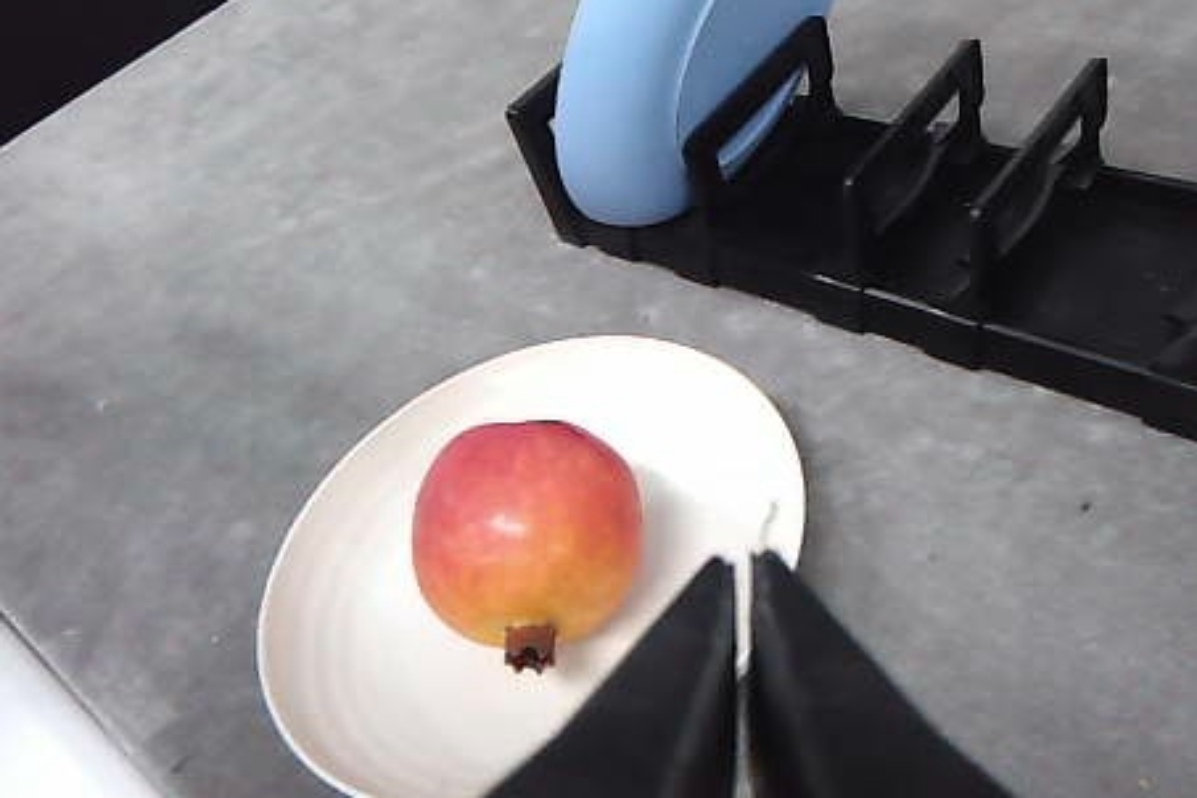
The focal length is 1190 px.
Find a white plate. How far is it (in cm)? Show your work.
Position in the image: (408, 714)
Edges: (279, 723), (743, 377)
Apparent size = sqrt((743 - 279)^2 + (723 - 377)^2) = 579 px
Physical size ≈ 20.1 cm
Depth = focal length * physical size / apparent size = 1190 * 20.1 / 579 = 41.3 cm
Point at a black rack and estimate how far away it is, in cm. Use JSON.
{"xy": [1060, 270], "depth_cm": 49.0}
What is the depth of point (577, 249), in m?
0.588
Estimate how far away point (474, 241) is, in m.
0.611
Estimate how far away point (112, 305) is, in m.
0.644
